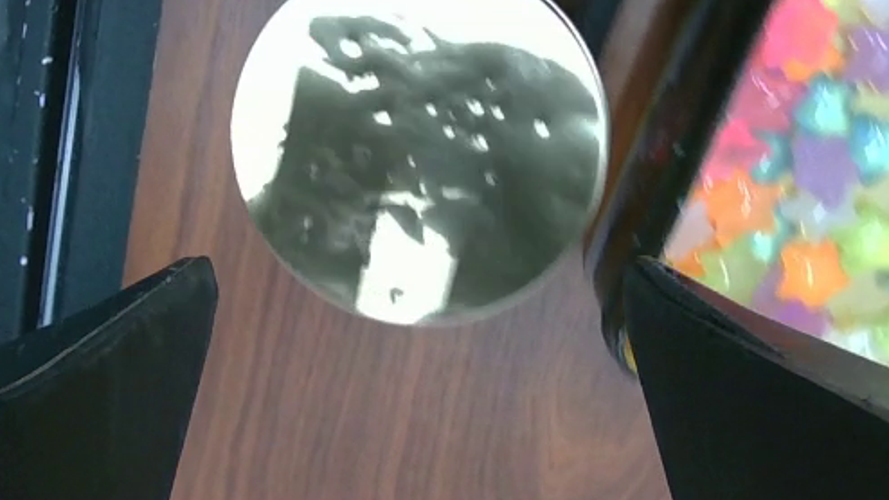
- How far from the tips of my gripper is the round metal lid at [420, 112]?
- About 3.4 cm
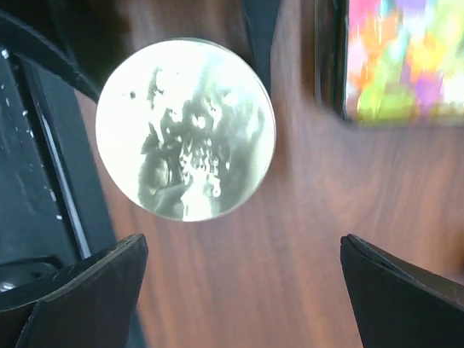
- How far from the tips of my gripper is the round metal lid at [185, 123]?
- About 5.9 cm
